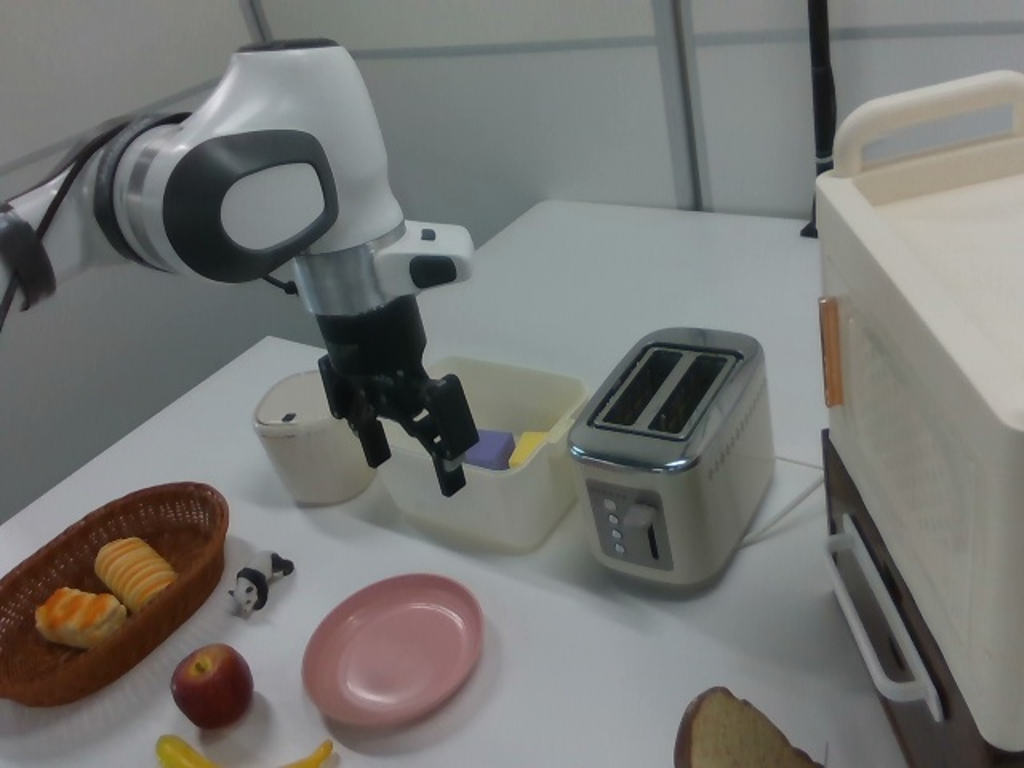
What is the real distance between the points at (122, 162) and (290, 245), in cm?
11.8
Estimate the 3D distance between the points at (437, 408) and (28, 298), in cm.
27.8
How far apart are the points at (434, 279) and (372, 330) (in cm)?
5.9
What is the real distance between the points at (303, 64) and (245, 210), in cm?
10.3
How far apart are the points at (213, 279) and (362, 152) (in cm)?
12.9
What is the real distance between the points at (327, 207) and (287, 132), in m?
0.05
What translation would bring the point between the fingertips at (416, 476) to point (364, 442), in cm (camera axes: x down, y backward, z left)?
-2.7, -1.0, 4.5
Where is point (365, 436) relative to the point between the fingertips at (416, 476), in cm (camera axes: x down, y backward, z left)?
-3.2, -0.9, 4.3
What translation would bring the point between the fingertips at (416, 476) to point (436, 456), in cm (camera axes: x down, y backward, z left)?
-2.0, 6.0, -2.0
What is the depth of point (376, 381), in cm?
74.6
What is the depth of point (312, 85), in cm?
61.1
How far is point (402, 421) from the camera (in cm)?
73.8
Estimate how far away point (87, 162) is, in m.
0.64
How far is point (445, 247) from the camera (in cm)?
67.9
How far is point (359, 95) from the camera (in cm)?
63.7
